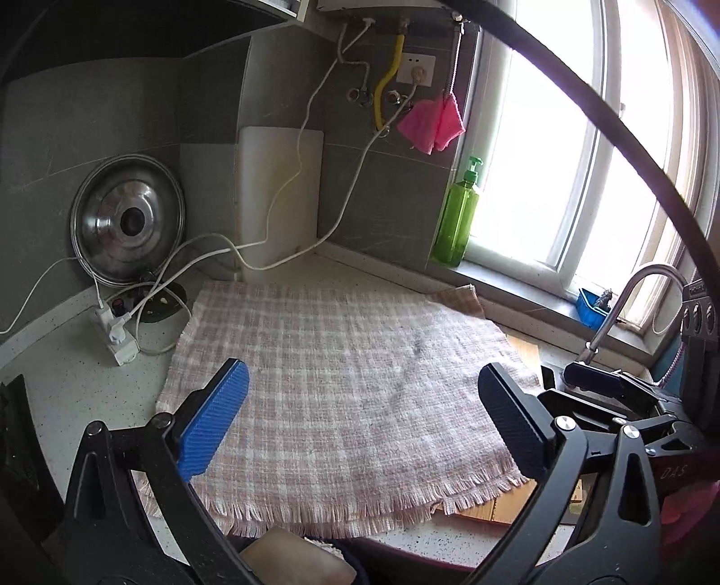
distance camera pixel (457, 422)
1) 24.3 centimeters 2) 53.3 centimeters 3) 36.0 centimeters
3

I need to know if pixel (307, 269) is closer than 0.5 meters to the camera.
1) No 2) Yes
1

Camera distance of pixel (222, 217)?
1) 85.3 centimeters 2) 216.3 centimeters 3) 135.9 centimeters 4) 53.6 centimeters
4

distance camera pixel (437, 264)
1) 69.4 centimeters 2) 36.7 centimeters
1

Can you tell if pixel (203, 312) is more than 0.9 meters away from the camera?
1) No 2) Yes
1

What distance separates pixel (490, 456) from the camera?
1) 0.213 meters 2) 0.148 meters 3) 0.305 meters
3

